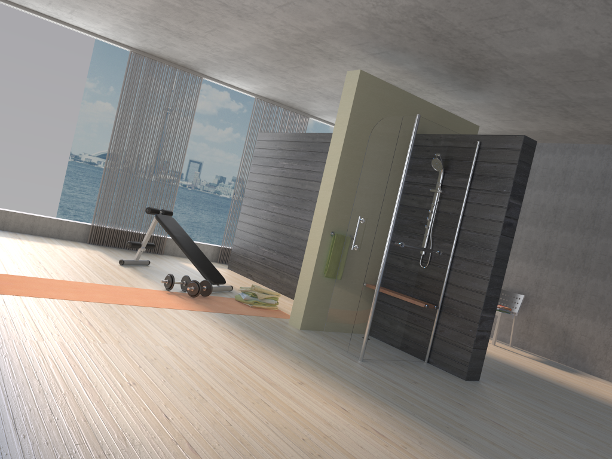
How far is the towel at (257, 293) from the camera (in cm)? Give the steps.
Opposite edges: (240, 287), (278, 299)
Real size ≈ 43.8 cm
Apparent size = √((278 - 240)² + (299 - 287)²) = 40 px
Focal length ≈ 530 px
Distance from the camera = focal length · real size / apparent size = 530 · 43.8 / 40 = 580.4 cm
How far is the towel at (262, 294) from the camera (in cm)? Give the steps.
Opposite edges: (244, 286), (277, 300)
Real size ≈ 39.3 cm
Apparent size = √((277 - 244)² + (300 - 286)²) = 36 px
Distance from the camera = focal length · real size / apparent size = 530 · 39.3 / 36 = 578.6 cm
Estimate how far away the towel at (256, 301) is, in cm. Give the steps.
Opposite edges: (234, 297), (277, 306)
Real size ≈ 47.1 cm
Apparent size = √((277 - 234)² + (306 - 297)²) = 44 px
Distance from the camera = focal length · real size / apparent size = 530 · 47.1 / 44 = 567.3 cm
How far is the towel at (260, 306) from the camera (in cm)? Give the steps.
Opposite edges: (239, 302), (277, 306)
Real size ≈ 42.0 cm
Apparent size = √((277 - 239)² + (306 - 302)²) = 38 px
Distance from the camera = focal length · real size / apparent size = 530 · 42.0 / 38 = 585.8 cm
